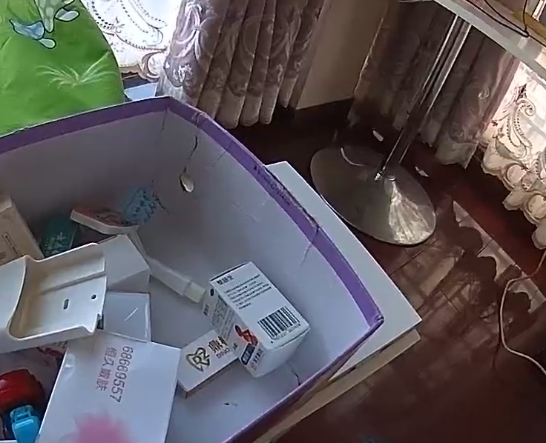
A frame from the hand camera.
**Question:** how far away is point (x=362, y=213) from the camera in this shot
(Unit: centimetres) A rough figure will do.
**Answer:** 131

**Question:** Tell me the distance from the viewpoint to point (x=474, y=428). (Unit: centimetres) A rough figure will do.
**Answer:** 96

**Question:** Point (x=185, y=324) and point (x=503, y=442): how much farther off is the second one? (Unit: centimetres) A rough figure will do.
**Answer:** 61

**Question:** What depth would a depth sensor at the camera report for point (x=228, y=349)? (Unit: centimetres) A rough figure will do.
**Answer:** 33

